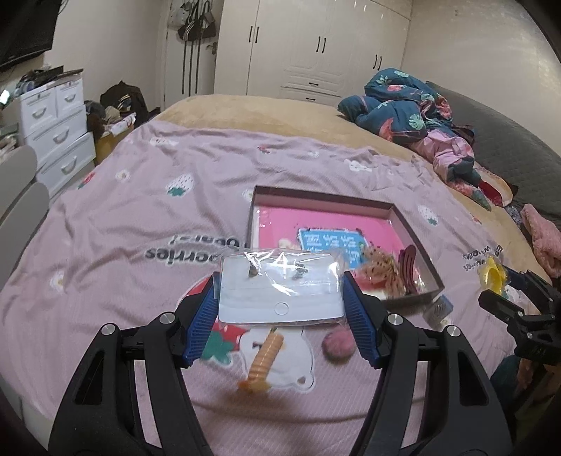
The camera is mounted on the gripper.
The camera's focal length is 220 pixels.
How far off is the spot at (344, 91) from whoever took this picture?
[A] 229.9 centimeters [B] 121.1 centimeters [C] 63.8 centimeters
[A] 229.9 centimeters
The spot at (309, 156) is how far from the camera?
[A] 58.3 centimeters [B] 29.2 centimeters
[A] 58.3 centimeters
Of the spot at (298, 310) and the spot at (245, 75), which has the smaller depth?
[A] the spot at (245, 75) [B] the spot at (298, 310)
[B] the spot at (298, 310)
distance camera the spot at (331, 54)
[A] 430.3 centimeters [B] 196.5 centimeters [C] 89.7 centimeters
[B] 196.5 centimeters
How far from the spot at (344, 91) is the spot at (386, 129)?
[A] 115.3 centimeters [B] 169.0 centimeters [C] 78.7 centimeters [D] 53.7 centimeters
[B] 169.0 centimeters
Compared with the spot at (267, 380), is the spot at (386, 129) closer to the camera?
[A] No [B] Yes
[A] No
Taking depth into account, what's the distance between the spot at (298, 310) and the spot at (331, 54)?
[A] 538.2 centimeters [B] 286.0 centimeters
[B] 286.0 centimeters
